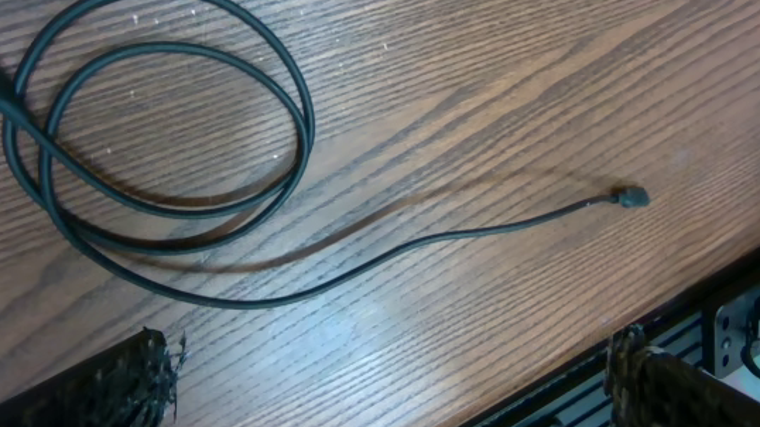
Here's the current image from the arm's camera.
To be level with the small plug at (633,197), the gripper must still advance 0.179 metres.
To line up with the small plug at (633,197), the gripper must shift right.
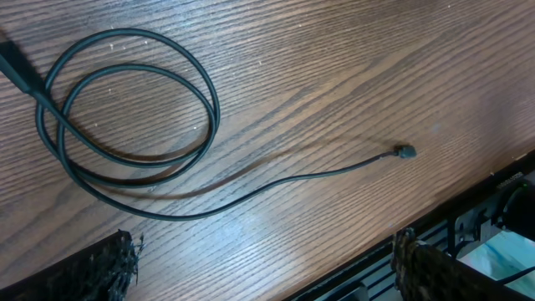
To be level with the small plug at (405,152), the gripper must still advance 0.179 metres.
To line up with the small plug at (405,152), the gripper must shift right.
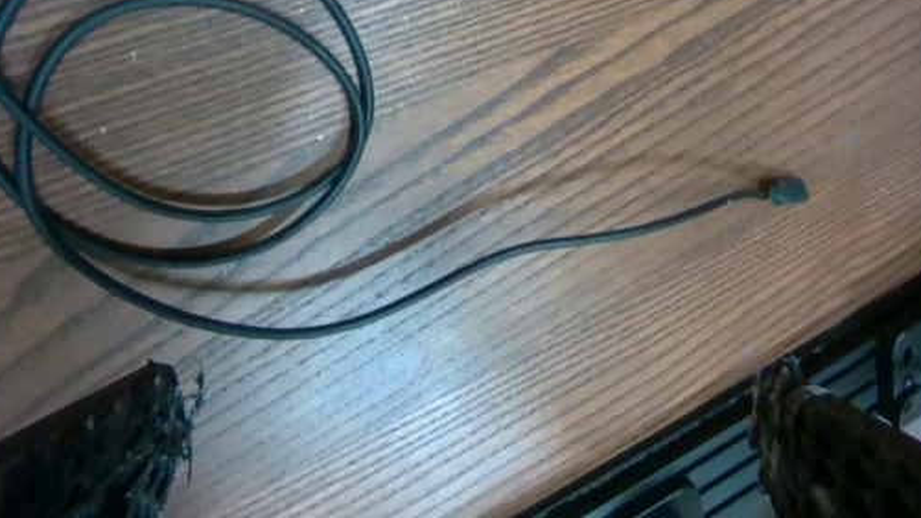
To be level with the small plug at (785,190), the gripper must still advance 0.180 metres.
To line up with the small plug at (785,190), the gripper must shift right.
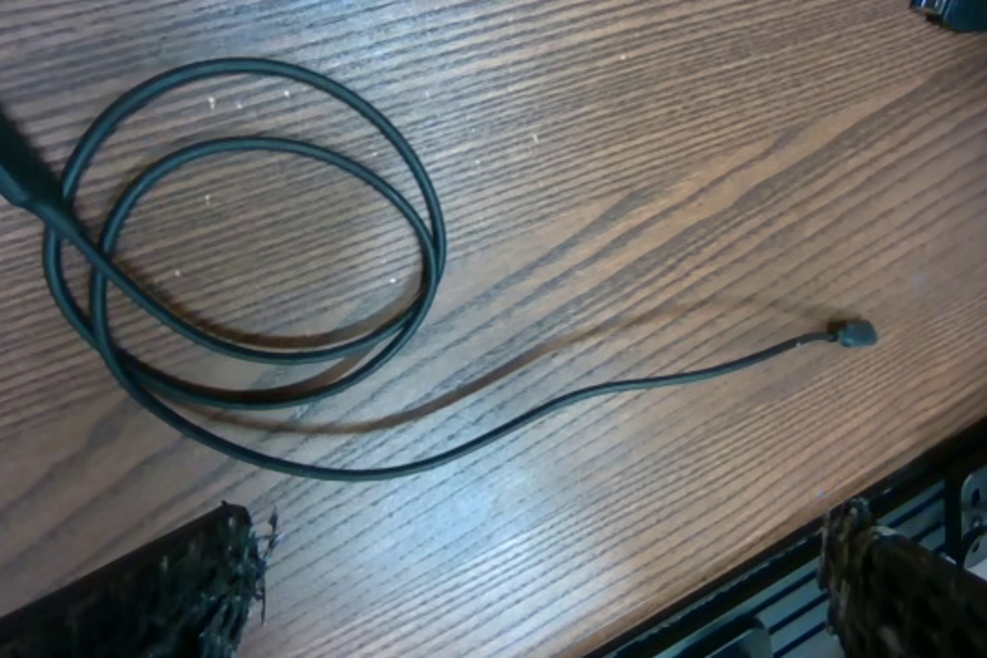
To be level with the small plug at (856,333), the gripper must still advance 0.180 metres.
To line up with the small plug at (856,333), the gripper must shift right.
